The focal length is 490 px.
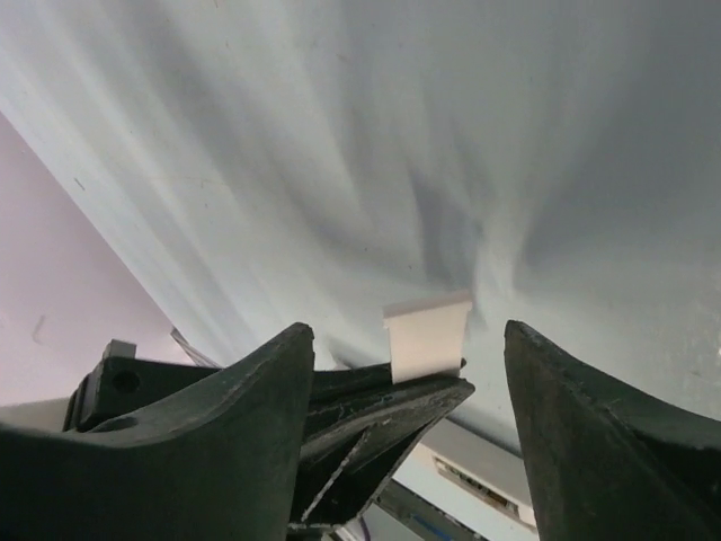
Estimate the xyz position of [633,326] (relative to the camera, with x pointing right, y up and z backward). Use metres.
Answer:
(0.077, -0.016, -0.130)

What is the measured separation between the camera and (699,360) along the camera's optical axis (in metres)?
0.121

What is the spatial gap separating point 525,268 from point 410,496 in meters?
0.350

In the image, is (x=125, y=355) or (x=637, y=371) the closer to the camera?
(x=637, y=371)

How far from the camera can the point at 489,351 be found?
0.190 meters

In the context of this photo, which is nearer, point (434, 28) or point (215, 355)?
point (434, 28)

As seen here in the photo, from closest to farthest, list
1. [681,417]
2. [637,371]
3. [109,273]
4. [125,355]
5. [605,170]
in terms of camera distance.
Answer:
[681,417], [605,170], [637,371], [125,355], [109,273]

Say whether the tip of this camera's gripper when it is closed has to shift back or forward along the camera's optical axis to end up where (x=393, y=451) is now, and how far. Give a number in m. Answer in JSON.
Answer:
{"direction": "forward", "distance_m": 0.038}

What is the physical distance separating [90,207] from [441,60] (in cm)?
51.8

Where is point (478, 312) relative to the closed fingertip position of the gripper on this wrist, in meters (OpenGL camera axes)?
(0.029, 0.002, -0.030)

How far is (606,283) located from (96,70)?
0.281 m

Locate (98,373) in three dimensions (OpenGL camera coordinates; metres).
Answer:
(-0.084, -0.033, -0.165)

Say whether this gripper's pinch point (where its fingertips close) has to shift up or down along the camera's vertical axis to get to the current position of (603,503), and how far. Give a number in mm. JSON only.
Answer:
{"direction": "down", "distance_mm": 18}

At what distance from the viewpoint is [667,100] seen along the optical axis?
8.8cm

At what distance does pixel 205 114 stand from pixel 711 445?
0.223 metres

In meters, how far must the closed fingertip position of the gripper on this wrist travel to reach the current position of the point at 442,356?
0.021

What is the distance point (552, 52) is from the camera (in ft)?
0.321

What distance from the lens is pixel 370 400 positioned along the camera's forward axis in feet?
0.535

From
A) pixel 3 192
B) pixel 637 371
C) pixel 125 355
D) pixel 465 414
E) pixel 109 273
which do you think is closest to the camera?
pixel 637 371

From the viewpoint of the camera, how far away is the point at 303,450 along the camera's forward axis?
159 millimetres

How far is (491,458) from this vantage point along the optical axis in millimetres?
233

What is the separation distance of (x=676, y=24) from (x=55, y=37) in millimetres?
315

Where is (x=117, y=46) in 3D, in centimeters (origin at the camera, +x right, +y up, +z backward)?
(-11.3, 10.5, -23.8)

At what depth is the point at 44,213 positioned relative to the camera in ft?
1.993

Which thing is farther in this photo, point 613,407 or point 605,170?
point 605,170

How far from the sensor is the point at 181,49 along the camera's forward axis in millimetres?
200

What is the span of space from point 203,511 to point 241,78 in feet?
0.508
